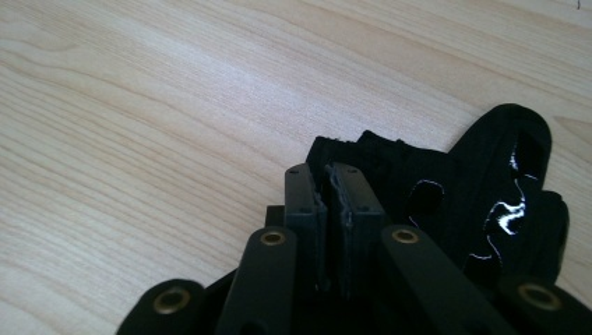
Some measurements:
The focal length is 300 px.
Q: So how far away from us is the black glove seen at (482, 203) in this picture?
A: 0.096 meters
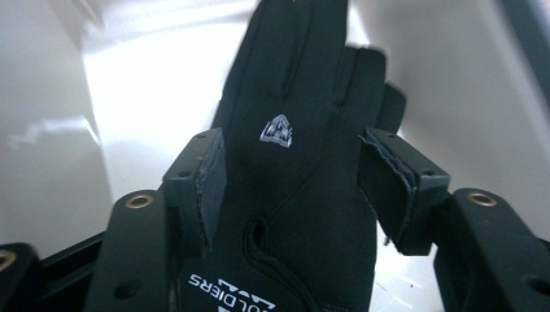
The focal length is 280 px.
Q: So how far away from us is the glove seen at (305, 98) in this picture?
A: 0.144 meters
